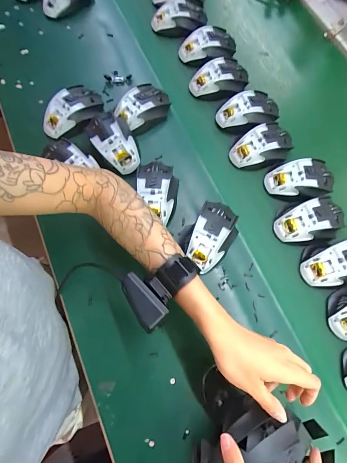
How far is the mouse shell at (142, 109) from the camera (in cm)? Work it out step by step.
Endpoints: (130, 130), (167, 94)
Real span ≈ 9.4 cm
Apparent span = √((167 - 130)² + (130 - 94)²) = 52 px
Focal length ≈ 280 px
Distance from the camera = focal length · real span / apparent span = 280 · 9.4 / 52 = 50.6 cm
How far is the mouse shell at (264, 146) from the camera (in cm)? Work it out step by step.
Endpoints: (228, 157), (290, 136)
Real span ≈ 11.8 cm
Apparent span = √((290 - 228)² + (157 - 136)²) = 65 px
Distance from the camera = focal length · real span / apparent span = 280 · 11.8 / 65 = 50.8 cm
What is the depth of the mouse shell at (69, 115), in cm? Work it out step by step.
Endpoints: (43, 131), (100, 95)
Real span ≈ 12.0 cm
Apparent span = √((100 - 43)² + (131 - 95)²) = 67 px
Distance from the camera = focal length · real span / apparent span = 280 · 12.0 / 67 = 50.1 cm
